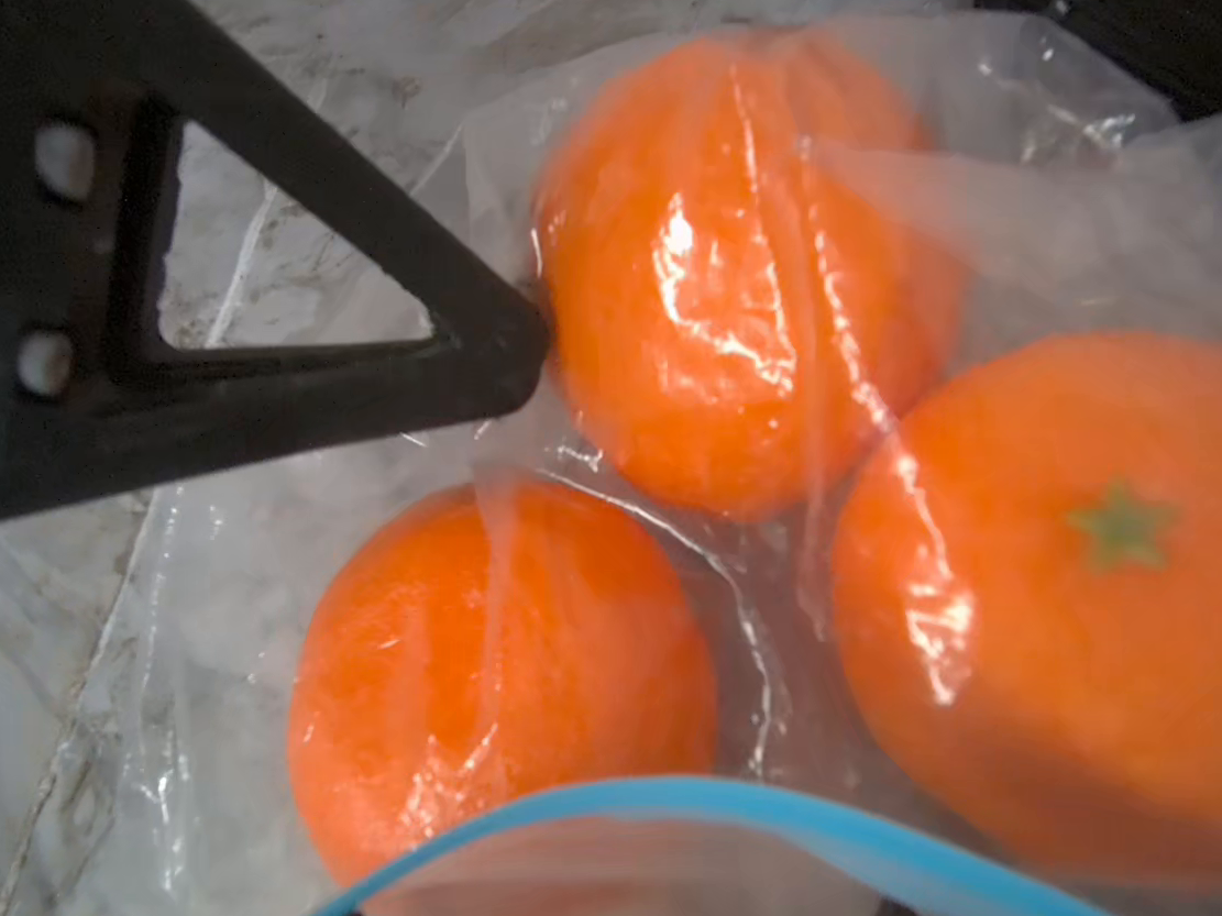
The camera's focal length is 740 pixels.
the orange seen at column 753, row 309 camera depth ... 11.1 centimeters
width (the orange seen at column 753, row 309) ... 5.7 centimeters
